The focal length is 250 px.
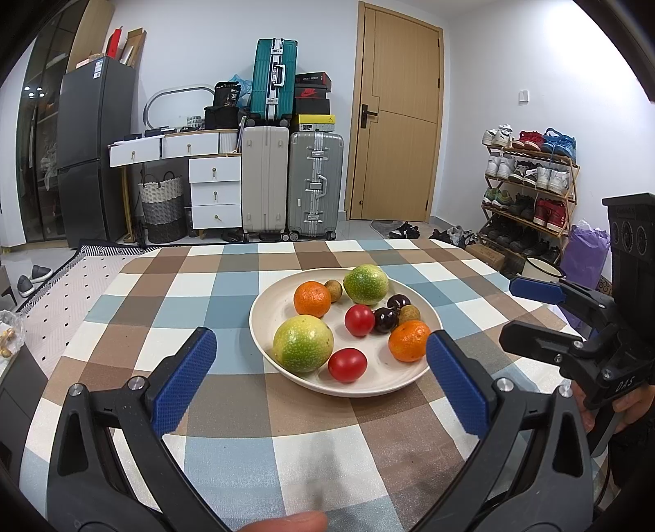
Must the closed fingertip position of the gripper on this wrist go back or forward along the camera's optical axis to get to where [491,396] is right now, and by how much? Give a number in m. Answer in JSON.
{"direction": "back", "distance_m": 0.073}

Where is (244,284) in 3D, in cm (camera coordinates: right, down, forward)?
(-12.7, 4.5, 40.4)

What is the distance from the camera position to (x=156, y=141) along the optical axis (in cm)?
145.9

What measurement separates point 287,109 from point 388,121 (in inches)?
47.98

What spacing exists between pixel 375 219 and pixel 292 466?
2.855m

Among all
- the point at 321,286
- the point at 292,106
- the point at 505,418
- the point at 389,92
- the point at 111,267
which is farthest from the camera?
the point at 389,92

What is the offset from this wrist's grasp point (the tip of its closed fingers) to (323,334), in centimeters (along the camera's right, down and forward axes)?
(0.3, 3.9, 10.2)

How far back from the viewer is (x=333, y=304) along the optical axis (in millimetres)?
366

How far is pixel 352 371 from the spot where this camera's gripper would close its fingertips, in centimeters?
12.3

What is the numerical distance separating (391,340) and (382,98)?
276.8 centimetres

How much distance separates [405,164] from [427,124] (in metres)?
0.587

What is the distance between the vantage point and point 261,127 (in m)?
1.623

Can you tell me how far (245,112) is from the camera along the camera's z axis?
1796mm

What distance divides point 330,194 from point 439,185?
1759 millimetres

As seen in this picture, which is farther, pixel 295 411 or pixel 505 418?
pixel 295 411

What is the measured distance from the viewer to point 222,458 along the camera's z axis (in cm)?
14.4

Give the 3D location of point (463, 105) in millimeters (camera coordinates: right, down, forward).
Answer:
(1637, -1733, 2158)

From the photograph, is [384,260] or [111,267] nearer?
[384,260]

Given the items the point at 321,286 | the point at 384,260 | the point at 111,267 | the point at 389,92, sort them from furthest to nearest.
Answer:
1. the point at 389,92
2. the point at 111,267
3. the point at 384,260
4. the point at 321,286

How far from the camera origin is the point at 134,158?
1.457 meters

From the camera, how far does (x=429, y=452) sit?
0.511 ft

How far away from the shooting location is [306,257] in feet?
1.696

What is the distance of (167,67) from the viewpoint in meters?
1.530

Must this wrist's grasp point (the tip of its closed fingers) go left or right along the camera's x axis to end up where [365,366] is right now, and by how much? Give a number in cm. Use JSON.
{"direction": "right", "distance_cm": 4.5}

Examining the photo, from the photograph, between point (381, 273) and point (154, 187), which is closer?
point (381, 273)

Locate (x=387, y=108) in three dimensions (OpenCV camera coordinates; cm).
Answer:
(72.7, -161.6, 233.7)

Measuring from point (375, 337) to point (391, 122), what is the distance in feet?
8.947
